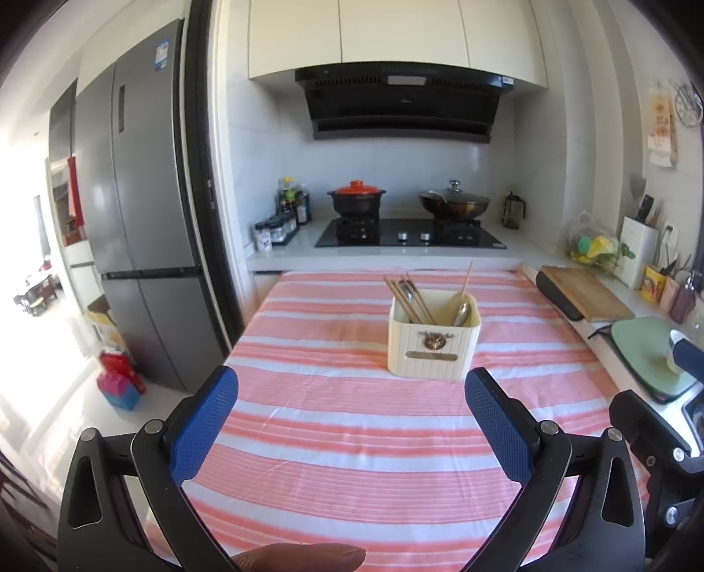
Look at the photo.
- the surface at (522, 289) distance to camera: 29.6 inches
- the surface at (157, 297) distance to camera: 39.9 inches
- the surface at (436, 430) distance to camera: 14.8 inches
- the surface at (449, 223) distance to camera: 41.6 inches
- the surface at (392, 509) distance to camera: 10.5 inches
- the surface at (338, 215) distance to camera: 55.8 inches
